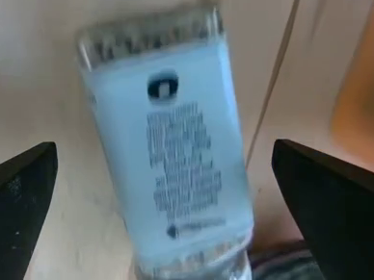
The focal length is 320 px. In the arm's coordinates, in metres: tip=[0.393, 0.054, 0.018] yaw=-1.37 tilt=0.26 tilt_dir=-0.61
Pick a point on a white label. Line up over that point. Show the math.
White label: pixel (169, 142)
Spot straight below the gripper: (174, 157)
Error right in the picture ~ -0.006 m
Error up in the picture ~ 0.010 m
Picture right, in the arm's axes = (cos(yaw), sin(yaw)) = (cos(-1.37), sin(-1.37)) = (0.199, -0.980)
Picture up, in the arm's axes = (-sin(yaw), cos(yaw)) = (0.980, 0.199)
Move = error right * picture right + error up * picture up = -0.006 * (0.199, -0.980) + 0.010 * (0.980, 0.199) = (0.009, 0.008) m
New position = tip + move = (0.393, 0.054) + (0.009, 0.008) = (0.402, 0.062) m
Length of the move = sqrt(0.009**2 + 0.008**2) = 0.012 m
Lined up before the move (within 0.02 m)? 0.012 < 0.02, so yes
